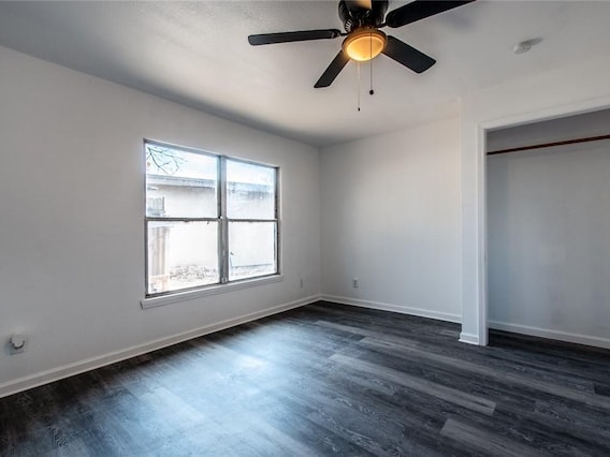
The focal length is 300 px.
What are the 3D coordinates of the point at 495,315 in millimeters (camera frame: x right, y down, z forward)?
(2368, 1088, 3796)

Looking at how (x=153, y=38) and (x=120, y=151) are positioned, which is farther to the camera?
(x=120, y=151)

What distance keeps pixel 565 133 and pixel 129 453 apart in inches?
188

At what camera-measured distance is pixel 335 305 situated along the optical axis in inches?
197

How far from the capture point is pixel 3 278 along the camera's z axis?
2319mm

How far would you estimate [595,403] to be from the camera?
7.05 ft

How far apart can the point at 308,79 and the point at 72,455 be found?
326 centimetres

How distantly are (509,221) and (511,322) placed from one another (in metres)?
1.22

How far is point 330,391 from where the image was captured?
2.35 metres

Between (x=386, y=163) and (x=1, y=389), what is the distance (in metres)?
4.83

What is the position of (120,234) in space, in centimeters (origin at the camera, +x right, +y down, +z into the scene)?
(-183, 6, 297)

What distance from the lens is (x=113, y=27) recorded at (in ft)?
6.98

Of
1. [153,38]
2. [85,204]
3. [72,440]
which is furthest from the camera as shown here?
[85,204]

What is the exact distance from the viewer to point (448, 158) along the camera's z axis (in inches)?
159

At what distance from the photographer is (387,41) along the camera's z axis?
1867 millimetres

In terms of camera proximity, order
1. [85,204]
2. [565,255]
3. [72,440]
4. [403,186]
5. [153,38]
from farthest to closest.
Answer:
[403,186] → [565,255] → [85,204] → [153,38] → [72,440]

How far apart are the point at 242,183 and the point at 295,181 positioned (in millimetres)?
1061

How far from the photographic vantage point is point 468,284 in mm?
3318

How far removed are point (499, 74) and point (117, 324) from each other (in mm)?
4404

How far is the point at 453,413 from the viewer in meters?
2.04

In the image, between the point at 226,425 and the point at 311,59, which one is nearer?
the point at 226,425

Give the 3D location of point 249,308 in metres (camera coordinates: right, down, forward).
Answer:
(-0.77, 1.11, 4.19)

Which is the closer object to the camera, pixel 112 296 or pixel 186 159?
pixel 112 296
